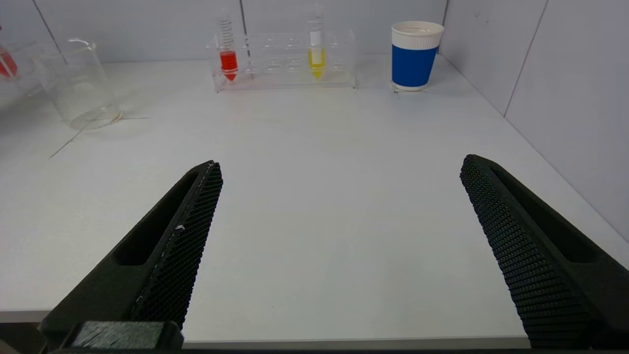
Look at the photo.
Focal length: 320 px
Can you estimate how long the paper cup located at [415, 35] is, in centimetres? 10.9
